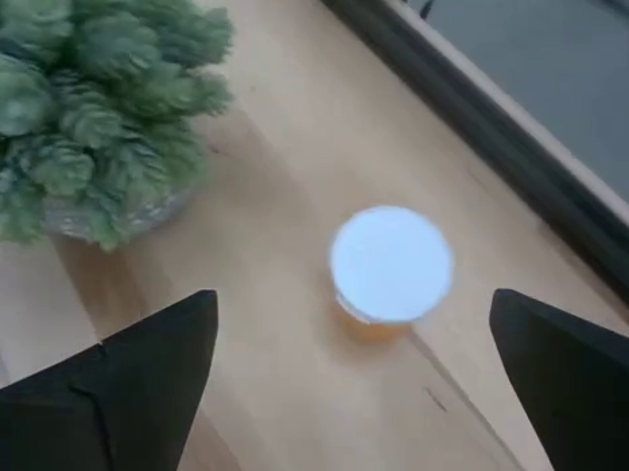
Counting only the direction the gripper points, the white cap at 391,260 is ahead of the jaw tips by 5 centimetres.
In this camera frame, the fingers aim at the spiky green plant at 47,81 once they move up.
The approach-axis offset between the TCP and the spiky green plant at 47,81 is 5 centimetres.
The lateral correction needed for the spiky green plant at 47,81 is to the left.
Relative to my fingers, the white cap at 391,260 is on my right.
